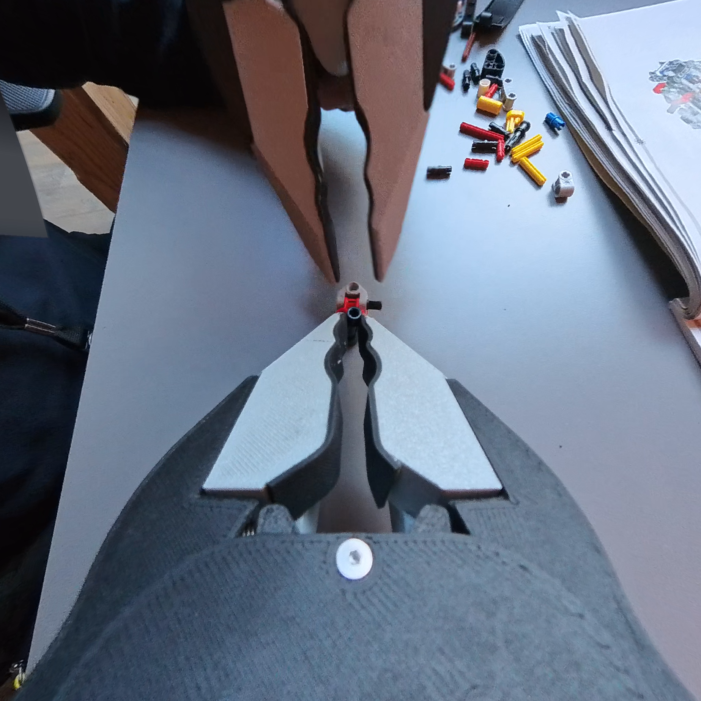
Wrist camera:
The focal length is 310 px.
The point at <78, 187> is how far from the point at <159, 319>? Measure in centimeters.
161.1 centimeters
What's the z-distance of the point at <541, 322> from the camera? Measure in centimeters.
16.3 centimeters
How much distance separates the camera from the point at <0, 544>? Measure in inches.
8.4 inches
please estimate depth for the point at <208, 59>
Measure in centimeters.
11.0 centimeters
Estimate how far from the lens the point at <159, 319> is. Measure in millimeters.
188 millimeters
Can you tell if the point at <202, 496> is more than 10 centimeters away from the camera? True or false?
false
